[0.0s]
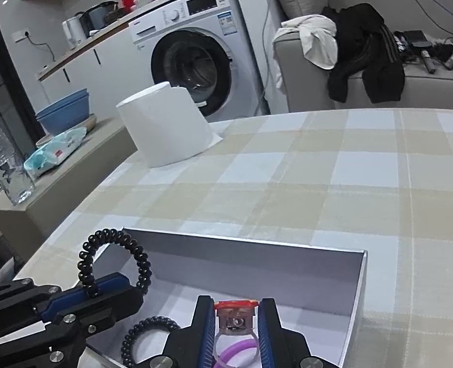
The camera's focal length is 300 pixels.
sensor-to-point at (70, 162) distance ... 21.4 inches.
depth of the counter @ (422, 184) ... 10.2 inches.
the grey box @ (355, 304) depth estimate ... 4.4 inches.
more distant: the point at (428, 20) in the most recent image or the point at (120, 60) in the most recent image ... The point at (120, 60) in the most recent image.
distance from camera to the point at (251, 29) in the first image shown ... 48.4 inches.
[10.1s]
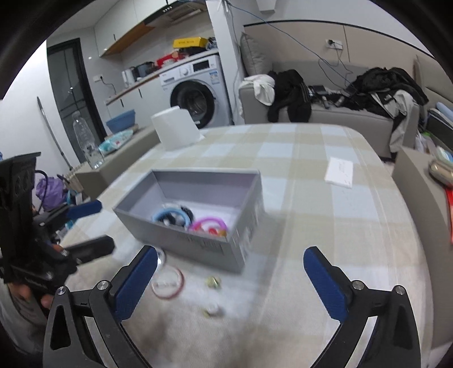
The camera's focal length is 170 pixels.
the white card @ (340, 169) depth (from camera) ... 10.7 inches.
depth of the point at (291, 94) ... 40.0 inches.
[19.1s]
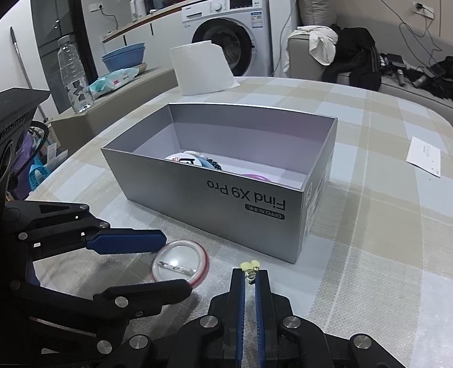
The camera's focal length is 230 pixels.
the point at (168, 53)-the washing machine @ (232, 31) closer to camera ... The washing machine @ (232, 31).
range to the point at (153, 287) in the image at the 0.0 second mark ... 9.7 inches.
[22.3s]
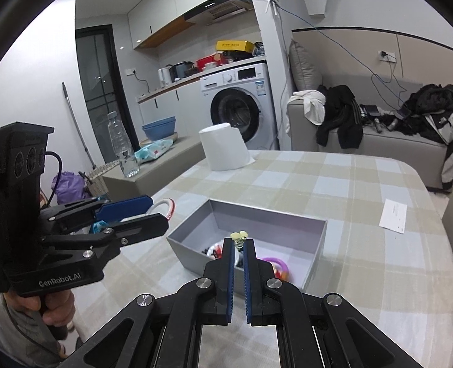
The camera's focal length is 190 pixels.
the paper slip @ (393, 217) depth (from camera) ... 9.3 inches.
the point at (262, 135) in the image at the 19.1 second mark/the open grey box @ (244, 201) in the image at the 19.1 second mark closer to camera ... The open grey box @ (244, 201) in the image at the 19.1 second mark.
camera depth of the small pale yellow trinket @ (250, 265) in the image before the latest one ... 4.9 inches.
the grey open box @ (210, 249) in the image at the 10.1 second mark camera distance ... 6.0 inches.
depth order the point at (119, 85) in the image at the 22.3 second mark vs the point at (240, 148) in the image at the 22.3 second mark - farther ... The point at (119, 85) in the image at the 22.3 second mark.
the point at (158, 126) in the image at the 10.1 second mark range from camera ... 18.1 inches.
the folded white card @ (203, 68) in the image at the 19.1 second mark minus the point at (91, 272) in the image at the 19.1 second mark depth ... 11.4 inches.
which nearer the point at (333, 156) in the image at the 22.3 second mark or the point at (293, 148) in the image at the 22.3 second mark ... The point at (333, 156) in the image at the 22.3 second mark.
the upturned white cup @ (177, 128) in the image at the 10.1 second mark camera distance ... 18.6 inches.
